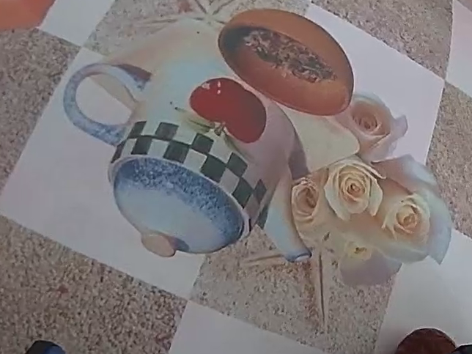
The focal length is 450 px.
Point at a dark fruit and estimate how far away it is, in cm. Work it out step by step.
Position in the image: (226, 101)
Edge pixels: (198, 86), (264, 128)
Size in pixels = √((264 − 198)² + (128 − 86)²) = 78 px
Actual size ≈ 2.6 cm
Distance = focal length × actual size / size in pixels = 450 × 2.6 / 78 = 15.0 cm
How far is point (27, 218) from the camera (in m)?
0.12
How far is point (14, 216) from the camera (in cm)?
12.0
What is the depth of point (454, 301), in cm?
15.7
